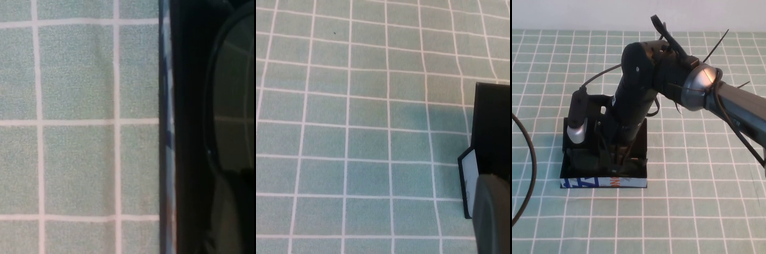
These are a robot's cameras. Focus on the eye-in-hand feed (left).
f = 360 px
- depth at pixel (33, 132): 18.4 centimeters
- Distance (pixel (145, 245), pixel (105, 251)): 2.0 centimeters
- measured depth of pixel (105, 251): 18.6 centimeters
